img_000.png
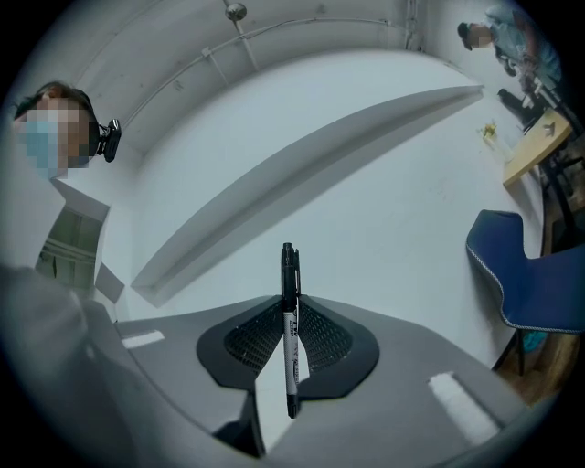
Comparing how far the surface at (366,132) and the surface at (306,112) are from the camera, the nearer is the surface at (306,112).
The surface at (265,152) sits 0.46 m from the camera.
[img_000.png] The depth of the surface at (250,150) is 0.48 m.
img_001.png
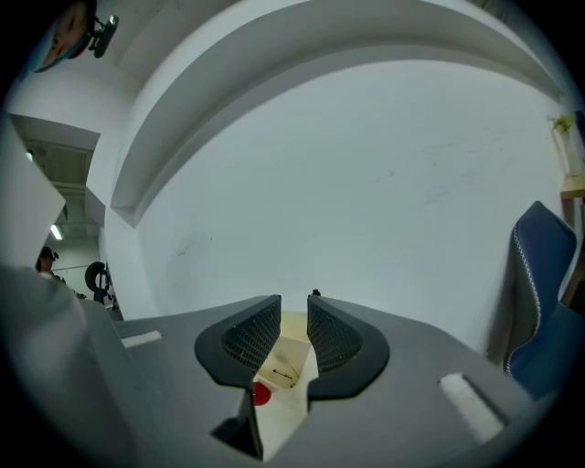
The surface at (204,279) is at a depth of 0.36 m.
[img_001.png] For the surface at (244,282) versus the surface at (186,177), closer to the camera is the surface at (244,282).
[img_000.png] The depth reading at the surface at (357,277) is 0.43 m.
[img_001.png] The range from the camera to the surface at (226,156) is 0.33 m.
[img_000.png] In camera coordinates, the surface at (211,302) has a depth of 0.53 m.
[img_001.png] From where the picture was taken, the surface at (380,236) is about 0.23 m away.
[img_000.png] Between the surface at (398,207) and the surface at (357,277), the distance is 0.32 m.
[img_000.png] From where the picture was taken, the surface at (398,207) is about 0.47 m away.
